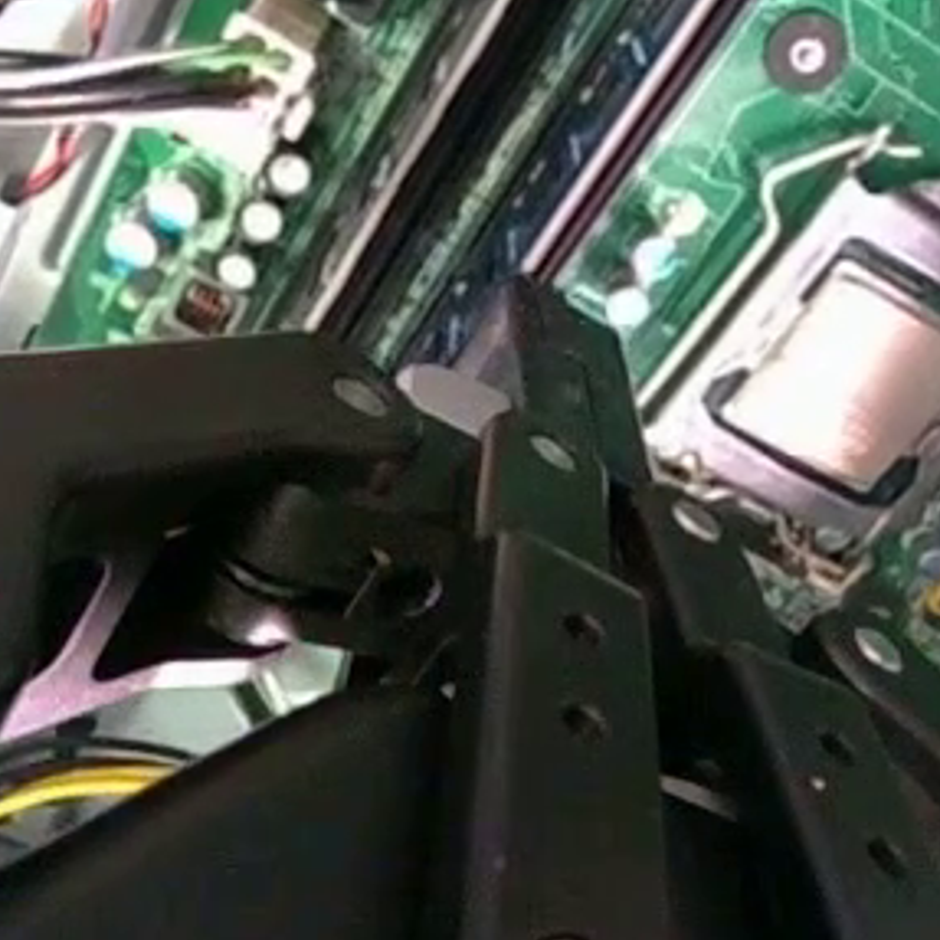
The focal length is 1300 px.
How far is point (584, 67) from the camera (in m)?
0.19
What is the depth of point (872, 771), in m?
0.10
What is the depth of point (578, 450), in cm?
13.4
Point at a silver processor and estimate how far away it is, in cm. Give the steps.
Location: (856, 378)
Edge pixels: (801, 466), (911, 296)
Apparent size = sqrt((911 - 801)^2 + (466 - 296)^2) = 202 px
True size: about 3.3 cm
Distance = focal length * true size / apparent size = 1300 * 3.3 / 202 = 21.2 cm
